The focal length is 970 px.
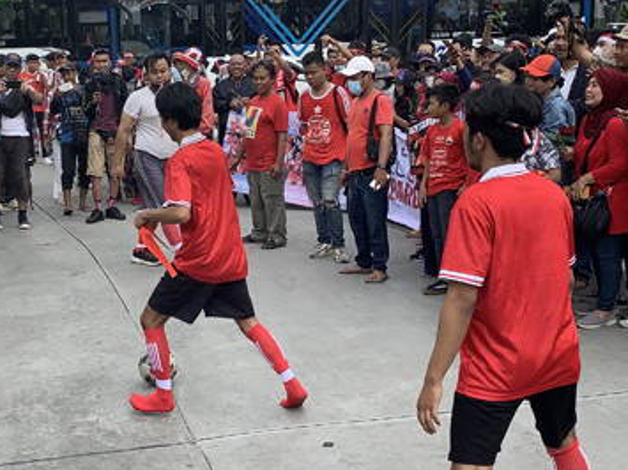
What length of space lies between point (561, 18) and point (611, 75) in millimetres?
1152

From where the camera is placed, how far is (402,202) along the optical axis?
10282mm

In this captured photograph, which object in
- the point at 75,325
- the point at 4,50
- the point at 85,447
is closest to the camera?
the point at 85,447

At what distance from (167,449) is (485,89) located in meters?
2.51

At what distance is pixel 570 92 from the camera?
24.8 ft

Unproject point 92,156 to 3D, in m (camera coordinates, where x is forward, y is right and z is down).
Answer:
(11.16, -2.60, -0.93)

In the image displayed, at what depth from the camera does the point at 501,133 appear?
3.14 m

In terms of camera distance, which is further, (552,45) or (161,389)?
(552,45)

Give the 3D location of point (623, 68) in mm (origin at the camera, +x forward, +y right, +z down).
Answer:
(7001, 2117, -1152)

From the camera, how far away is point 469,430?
313 cm

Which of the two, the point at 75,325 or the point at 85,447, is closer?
the point at 85,447

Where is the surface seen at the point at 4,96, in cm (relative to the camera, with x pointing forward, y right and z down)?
(1018, -334, -150)

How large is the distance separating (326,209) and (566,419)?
5780 millimetres

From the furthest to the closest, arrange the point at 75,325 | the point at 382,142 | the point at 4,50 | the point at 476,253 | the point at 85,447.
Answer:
the point at 4,50
the point at 382,142
the point at 75,325
the point at 85,447
the point at 476,253

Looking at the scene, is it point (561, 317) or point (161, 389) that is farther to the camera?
point (161, 389)

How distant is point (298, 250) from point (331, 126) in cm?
137

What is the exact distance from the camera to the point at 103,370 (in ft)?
19.4

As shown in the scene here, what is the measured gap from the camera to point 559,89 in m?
7.42

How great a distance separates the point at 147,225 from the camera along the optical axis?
5.00 meters

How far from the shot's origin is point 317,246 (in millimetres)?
9385

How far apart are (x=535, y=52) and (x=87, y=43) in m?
12.8

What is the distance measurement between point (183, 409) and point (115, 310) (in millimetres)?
2191

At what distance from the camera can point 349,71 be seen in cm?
823
